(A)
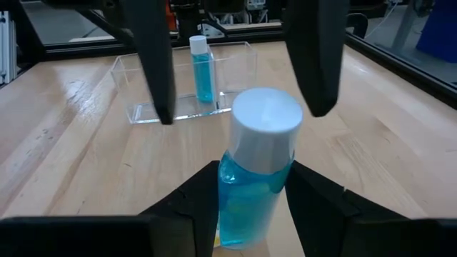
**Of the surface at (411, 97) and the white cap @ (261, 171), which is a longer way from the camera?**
The surface at (411, 97)

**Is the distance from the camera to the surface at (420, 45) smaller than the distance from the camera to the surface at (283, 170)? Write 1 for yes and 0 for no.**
0

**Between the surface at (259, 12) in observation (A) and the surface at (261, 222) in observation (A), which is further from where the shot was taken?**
The surface at (259, 12) in observation (A)

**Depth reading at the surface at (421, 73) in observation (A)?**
36.4 centimeters

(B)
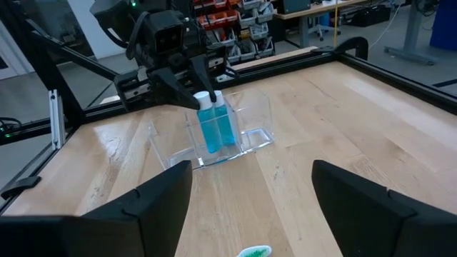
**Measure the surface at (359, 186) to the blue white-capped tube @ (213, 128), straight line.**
26.7 centimeters

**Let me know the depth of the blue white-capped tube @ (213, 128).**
33.4 centimeters

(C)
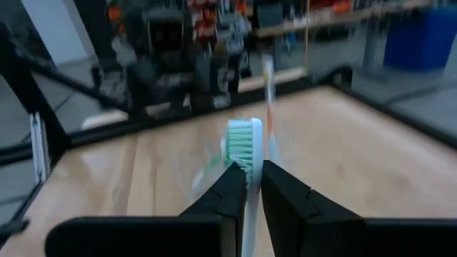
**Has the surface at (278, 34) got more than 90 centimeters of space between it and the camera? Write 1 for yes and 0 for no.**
1

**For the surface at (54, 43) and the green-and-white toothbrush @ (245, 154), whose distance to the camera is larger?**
The surface at (54, 43)

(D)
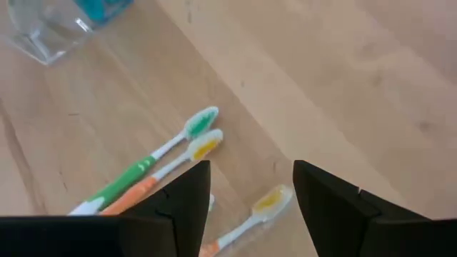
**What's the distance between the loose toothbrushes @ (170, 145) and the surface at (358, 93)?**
15.8 centimeters

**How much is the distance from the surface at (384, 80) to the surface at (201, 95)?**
15.0 centimeters

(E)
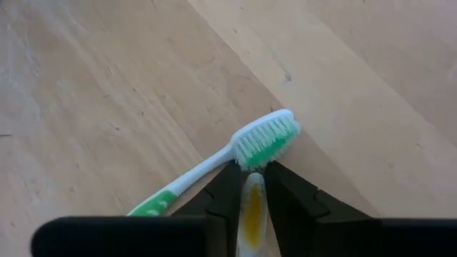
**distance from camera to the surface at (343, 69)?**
10.4 centimeters

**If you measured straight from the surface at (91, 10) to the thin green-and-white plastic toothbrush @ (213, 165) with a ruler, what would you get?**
11.0 centimeters

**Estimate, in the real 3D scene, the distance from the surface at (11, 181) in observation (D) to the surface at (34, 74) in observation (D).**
10.5 centimeters

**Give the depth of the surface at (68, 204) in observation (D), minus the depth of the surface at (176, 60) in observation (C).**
-11.2 centimeters

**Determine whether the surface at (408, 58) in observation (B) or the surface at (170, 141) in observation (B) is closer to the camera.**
The surface at (170, 141) in observation (B)

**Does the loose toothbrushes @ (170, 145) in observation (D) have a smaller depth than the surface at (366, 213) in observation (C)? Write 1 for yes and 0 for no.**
1

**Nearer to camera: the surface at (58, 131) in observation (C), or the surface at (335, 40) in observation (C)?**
The surface at (58, 131) in observation (C)

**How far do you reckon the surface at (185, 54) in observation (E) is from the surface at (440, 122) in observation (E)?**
11.6 centimeters

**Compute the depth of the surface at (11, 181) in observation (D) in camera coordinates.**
19.9 centimeters

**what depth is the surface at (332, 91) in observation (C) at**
63.4 centimeters

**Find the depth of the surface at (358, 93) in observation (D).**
18.5 centimeters

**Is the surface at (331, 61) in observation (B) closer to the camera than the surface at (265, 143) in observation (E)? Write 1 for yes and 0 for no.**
0

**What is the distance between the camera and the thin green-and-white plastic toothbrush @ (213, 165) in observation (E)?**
10.0 centimeters

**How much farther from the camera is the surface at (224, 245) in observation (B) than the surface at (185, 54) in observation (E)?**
13.1 centimeters

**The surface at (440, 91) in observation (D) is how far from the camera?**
17.8 centimeters

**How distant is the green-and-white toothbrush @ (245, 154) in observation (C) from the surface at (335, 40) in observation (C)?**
488.9 centimeters

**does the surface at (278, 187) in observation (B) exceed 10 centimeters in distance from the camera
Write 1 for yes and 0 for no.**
1

